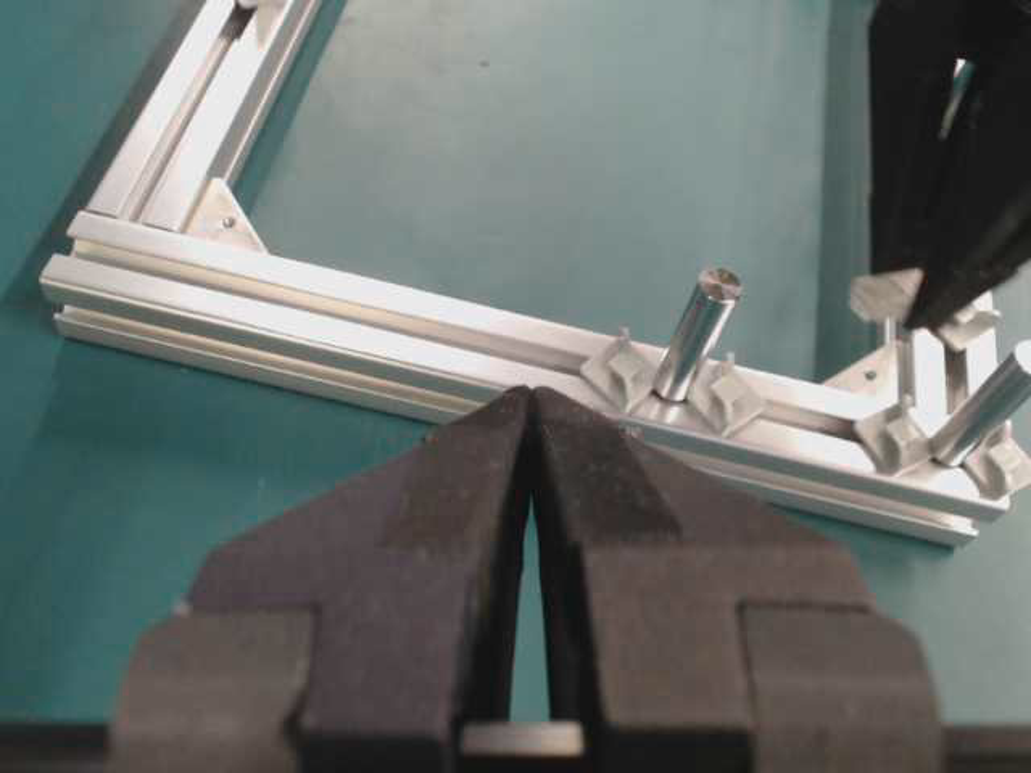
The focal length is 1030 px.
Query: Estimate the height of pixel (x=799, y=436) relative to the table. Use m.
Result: 0.026 metres.
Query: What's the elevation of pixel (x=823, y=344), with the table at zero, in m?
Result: 0.000 metres.
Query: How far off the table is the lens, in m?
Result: 0.291 metres.
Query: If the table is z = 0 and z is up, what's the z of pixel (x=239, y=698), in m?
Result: 0.235 metres.
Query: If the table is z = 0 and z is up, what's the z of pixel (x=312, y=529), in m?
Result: 0.223 metres.
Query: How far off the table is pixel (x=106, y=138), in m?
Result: 0.000 metres.
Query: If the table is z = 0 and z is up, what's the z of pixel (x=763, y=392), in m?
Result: 0.027 metres.
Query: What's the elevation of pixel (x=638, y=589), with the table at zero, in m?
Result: 0.234 metres.
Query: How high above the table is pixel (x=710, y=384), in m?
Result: 0.028 metres.
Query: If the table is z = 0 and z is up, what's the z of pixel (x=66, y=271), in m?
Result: 0.027 metres.
